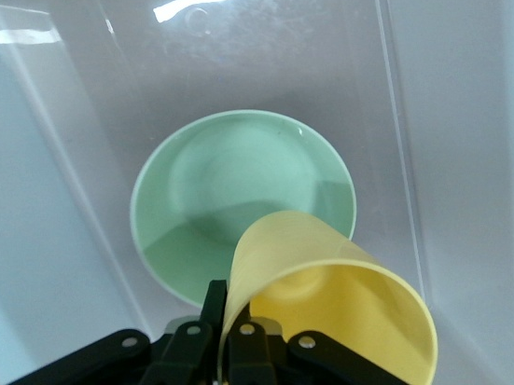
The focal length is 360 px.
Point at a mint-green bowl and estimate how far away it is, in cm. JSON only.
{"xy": [237, 166], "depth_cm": 23.3}
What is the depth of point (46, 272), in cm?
20.0
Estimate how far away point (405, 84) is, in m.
0.227
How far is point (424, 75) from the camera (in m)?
0.226
